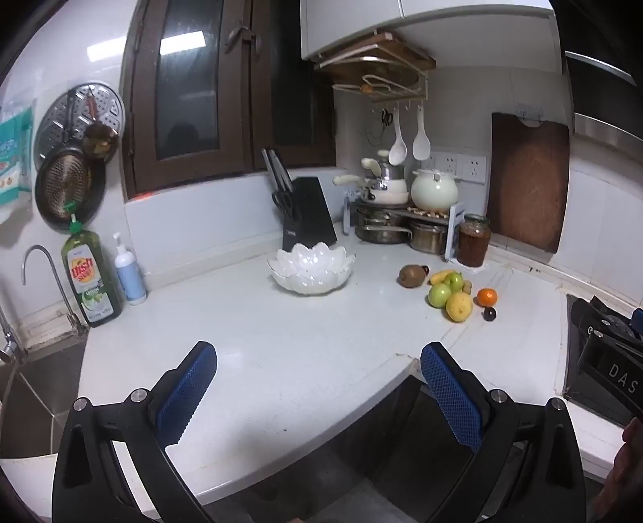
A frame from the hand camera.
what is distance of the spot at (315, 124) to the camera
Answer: approx. 32.0 inches
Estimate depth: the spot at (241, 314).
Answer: approx. 18.8 inches
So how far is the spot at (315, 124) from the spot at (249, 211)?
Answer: approx. 17.2 inches
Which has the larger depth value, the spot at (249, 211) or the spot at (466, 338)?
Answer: the spot at (249, 211)
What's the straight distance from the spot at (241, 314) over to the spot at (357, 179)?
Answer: approx. 20.4 inches
